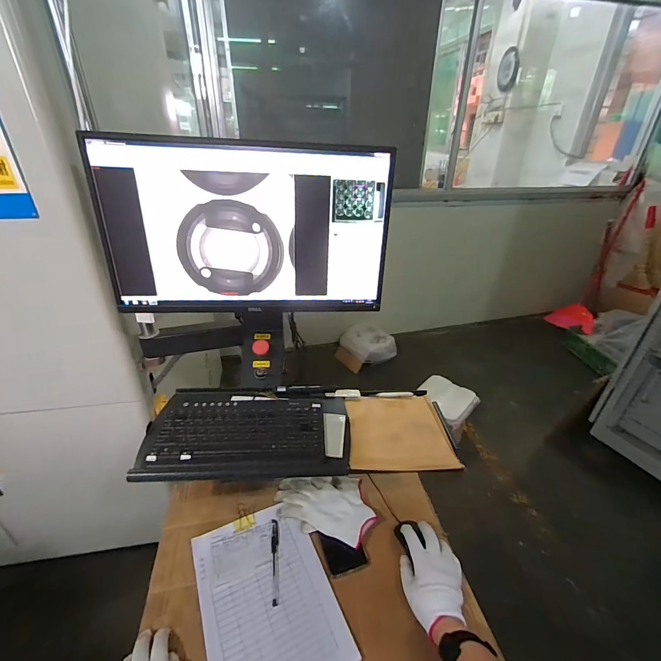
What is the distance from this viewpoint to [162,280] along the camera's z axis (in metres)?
0.680

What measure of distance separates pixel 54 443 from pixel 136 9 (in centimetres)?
138.0

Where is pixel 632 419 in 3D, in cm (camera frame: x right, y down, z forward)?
(129.9, 38.3, 145.9)

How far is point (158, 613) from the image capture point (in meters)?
0.569

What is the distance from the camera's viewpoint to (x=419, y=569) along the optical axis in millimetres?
589

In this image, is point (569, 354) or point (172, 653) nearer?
point (172, 653)

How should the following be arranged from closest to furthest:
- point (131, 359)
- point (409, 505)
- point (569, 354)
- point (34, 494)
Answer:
point (409, 505) → point (131, 359) → point (34, 494) → point (569, 354)

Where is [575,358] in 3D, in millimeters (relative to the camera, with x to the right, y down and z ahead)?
(1532, 176, 2122)

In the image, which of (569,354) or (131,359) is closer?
(131,359)

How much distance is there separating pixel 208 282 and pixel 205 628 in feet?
1.970

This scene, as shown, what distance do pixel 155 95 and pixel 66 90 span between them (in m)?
0.804

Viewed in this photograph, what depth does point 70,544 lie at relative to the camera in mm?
1160

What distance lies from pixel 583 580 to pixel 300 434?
1392mm

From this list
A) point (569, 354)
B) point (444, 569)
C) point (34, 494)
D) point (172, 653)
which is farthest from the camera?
point (569, 354)

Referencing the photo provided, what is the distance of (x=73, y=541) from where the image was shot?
1.160 metres

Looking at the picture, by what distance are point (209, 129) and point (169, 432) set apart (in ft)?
5.160

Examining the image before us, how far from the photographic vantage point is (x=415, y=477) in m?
0.776

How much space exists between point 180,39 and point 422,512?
1.974 metres

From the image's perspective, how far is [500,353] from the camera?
2.291 metres

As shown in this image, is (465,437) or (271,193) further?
(465,437)

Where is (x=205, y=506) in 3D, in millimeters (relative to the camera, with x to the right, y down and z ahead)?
(-269, 380, 734)

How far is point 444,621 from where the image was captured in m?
0.521

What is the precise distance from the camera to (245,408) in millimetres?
701
